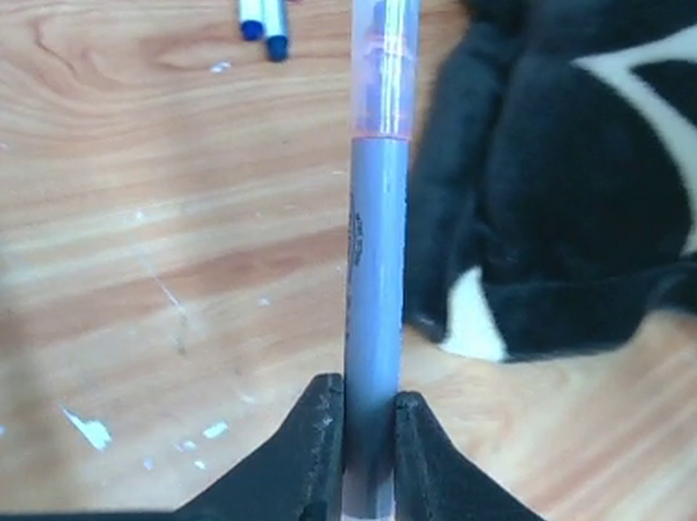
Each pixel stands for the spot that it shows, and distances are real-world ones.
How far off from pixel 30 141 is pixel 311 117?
12.0 cm

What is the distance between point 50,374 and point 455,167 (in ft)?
0.630

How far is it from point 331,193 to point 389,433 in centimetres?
19.2

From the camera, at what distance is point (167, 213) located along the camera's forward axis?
0.276 metres

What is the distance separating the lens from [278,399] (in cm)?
27.3

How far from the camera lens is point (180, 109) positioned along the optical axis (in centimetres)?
29.4

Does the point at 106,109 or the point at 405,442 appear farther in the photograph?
the point at 106,109

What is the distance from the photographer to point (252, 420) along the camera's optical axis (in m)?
0.265

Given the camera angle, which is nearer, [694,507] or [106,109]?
[106,109]

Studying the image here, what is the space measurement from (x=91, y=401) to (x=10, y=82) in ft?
0.384

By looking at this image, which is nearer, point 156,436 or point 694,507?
point 156,436

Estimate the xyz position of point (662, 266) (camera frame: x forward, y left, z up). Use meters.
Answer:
(0.354, -0.156, -0.003)

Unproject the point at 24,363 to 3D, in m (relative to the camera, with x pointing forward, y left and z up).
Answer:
(0.232, 0.103, -0.033)

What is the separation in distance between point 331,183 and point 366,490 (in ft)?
0.653

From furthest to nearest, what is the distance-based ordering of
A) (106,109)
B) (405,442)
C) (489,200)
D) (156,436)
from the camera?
(489,200) > (106,109) > (156,436) > (405,442)

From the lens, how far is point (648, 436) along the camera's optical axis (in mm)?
376

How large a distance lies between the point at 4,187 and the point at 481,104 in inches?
8.42

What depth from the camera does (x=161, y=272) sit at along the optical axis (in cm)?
26.6

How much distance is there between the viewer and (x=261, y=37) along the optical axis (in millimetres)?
329

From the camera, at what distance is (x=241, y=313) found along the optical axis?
0.277m

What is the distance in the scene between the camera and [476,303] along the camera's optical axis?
0.332 metres

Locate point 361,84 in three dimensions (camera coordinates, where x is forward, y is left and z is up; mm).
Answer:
(135, -2, 32)

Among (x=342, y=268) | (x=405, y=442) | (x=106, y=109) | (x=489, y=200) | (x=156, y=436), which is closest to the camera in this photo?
(x=405, y=442)
